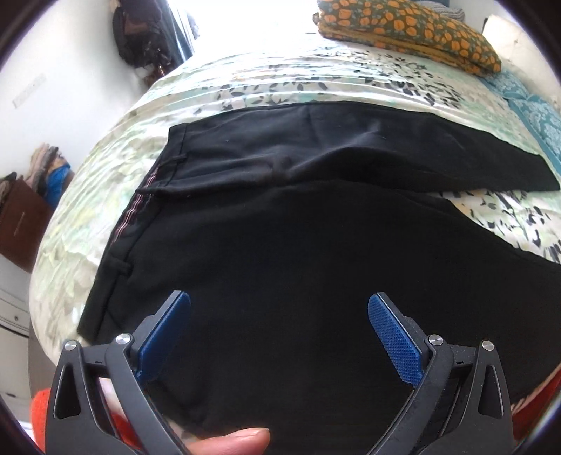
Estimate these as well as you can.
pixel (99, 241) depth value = 21.3 cm.
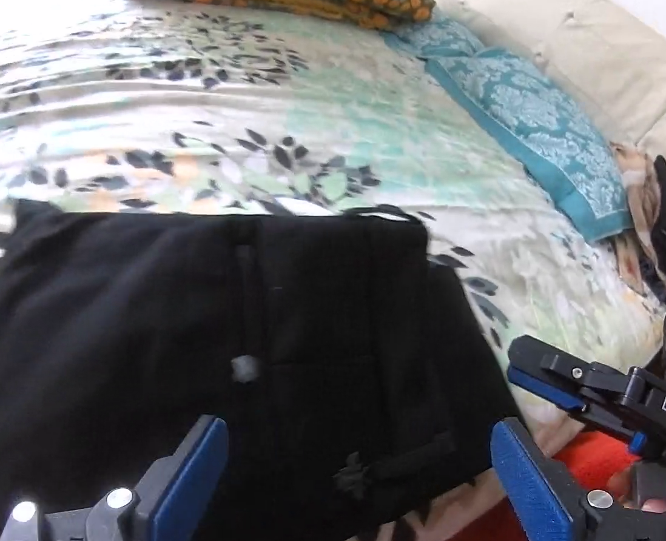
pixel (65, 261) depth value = 17.5 cm.
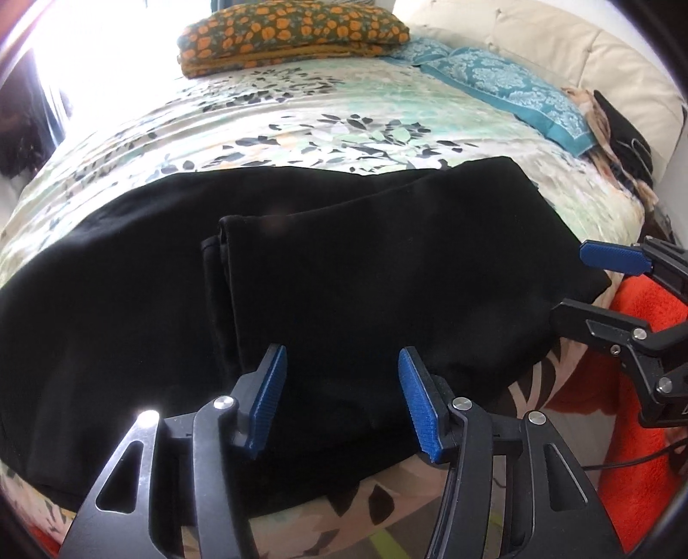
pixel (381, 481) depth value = 9.9 cm.
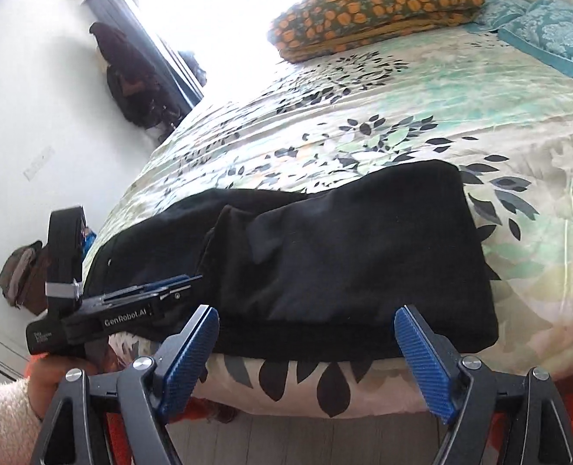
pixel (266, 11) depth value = 206.1 cm.
